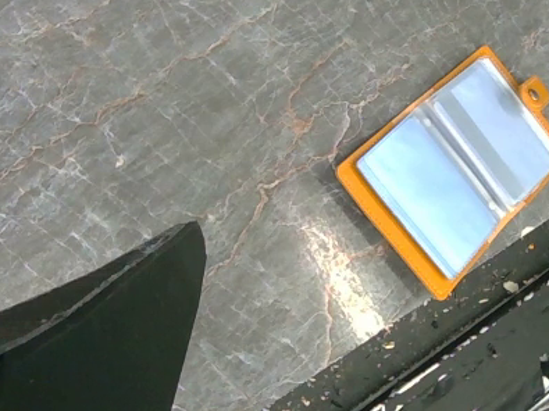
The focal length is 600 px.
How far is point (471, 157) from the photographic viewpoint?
0.383 m

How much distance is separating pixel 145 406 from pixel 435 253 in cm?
26.7

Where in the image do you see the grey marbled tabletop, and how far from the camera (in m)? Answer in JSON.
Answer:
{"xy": [64, 106], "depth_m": 0.353}

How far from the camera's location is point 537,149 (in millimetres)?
395

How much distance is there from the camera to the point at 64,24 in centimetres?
35.9

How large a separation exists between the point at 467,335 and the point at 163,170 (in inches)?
8.44

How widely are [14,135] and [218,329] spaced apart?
0.496 ft

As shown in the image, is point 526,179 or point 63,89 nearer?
point 63,89

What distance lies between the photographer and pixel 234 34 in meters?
0.376

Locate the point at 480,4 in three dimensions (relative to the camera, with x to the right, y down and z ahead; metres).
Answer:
(0.149, -0.147, 0.414)

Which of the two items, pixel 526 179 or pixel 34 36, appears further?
pixel 526 179

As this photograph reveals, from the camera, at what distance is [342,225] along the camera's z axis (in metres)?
0.373

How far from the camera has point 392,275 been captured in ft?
1.228

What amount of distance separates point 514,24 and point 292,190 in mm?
213

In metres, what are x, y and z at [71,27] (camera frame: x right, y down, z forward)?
(-0.113, -0.102, 0.360)

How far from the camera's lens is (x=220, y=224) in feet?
1.181

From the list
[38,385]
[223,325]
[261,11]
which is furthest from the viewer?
[261,11]

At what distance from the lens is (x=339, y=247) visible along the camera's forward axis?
371 millimetres
